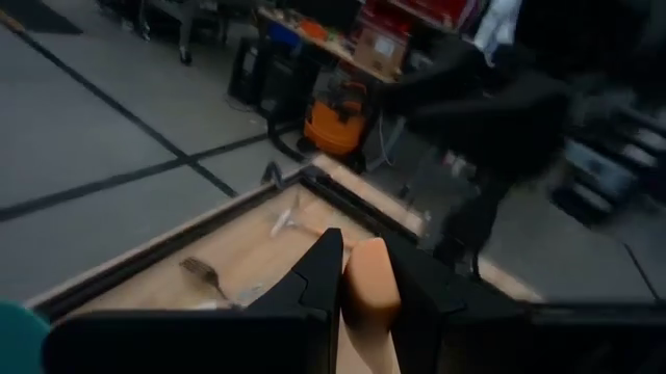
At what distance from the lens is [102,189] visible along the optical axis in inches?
65.68

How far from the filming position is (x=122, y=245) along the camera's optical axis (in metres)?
1.456

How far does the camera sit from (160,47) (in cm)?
345.5

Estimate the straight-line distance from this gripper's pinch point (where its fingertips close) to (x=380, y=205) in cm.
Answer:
74.4

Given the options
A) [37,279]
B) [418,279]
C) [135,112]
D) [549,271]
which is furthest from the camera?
[549,271]

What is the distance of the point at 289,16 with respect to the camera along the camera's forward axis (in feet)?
10.195

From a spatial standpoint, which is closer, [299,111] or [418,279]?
[418,279]

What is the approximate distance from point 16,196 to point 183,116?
49.48 inches

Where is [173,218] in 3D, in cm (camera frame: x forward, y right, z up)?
(169.7, -81.8, -14.4)

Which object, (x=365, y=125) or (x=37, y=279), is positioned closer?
(x=37, y=279)

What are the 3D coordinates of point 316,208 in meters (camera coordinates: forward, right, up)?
(0.740, -0.040, -0.040)

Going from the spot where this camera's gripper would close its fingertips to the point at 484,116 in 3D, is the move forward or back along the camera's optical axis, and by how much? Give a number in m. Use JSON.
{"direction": "forward", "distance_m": 0.070}

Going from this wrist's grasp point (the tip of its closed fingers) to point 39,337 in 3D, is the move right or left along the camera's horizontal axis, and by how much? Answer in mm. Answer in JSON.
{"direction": "left", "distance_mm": 245}

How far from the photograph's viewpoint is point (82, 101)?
7.206ft

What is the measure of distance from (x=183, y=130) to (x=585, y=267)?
12.152 ft

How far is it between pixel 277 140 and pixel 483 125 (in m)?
2.659

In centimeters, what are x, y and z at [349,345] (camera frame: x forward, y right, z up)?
(49.3, 2.0, -22.8)

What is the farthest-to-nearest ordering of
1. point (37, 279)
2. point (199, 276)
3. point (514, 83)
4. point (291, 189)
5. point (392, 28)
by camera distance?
point (392, 28) → point (37, 279) → point (291, 189) → point (199, 276) → point (514, 83)

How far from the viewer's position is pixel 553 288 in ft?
8.470

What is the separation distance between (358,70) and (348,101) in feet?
1.348

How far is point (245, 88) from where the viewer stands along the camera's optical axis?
3.107 metres

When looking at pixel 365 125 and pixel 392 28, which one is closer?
pixel 365 125

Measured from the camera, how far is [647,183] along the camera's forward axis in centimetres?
16.4

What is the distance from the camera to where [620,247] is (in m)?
3.915

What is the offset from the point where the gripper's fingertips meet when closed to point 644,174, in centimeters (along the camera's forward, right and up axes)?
(5.6, 14.4, 2.7)

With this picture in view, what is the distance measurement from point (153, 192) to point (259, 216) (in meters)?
1.408

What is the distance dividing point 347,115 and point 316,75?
695 millimetres
